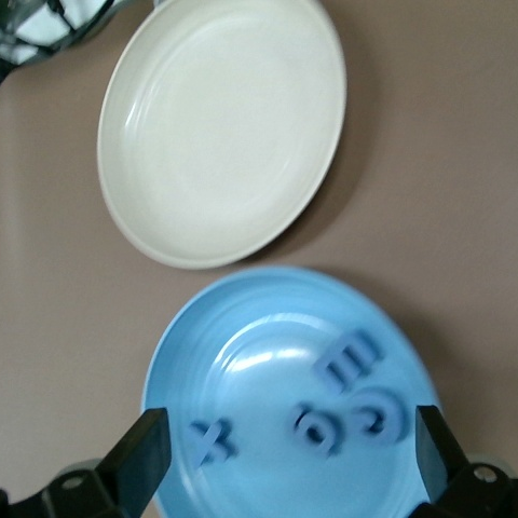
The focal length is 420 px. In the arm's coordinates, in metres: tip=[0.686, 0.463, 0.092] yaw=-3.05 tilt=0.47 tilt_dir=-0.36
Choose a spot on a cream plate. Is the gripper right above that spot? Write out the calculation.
Cream plate: pixel (221, 118)
Where the gripper would land: (358, 377)
Gap right in the image ≈ -0.100 m
Gap up in the image ≈ 0.172 m
Image right, in the arm's axes = (cos(yaw), sin(yaw)) = (cos(-3.05), sin(-3.05)) = (-0.996, -0.091)
Image up, in the arm's axes = (-sin(yaw), cos(yaw)) = (0.091, -0.996)
Move = gap right * image right + gap up * image up = -0.100 * (-0.996, -0.091) + 0.172 * (0.091, -0.996) = (0.115, -0.162) m
New position = tip + move = (0.686, 0.463) + (0.115, -0.162) = (0.801, 0.301) m
Length of the move = sqrt(0.115^2 + (-0.162)^2) = 0.199 m
Lined up (within 0.02 m)? 0.199 >= 0.02, so no
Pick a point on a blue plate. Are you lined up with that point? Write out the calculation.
Blue plate: pixel (290, 385)
Where the gripper would land: (358, 377)
Gap right in the image ≈ -0.046 m
Gap up in the image ≈ -0.009 m
Image right, in the arm's axes = (cos(yaw), sin(yaw)) = (cos(-3.05), sin(-3.05)) = (-0.996, -0.091)
Image up, in the arm's axes = (-sin(yaw), cos(yaw)) = (0.091, -0.996)
Move = gap right * image right + gap up * image up = -0.046 * (-0.996, -0.091) + (-0.009) * (0.091, -0.996) = (0.045, 0.013) m
New position = tip + move = (0.686, 0.463) + (0.045, 0.013) = (0.731, 0.476) m
Length of the move = sqrt(0.045^2 + 0.013^2) = 0.047 m
Lined up (within 0.02 m)? 0.047 >= 0.02, so no
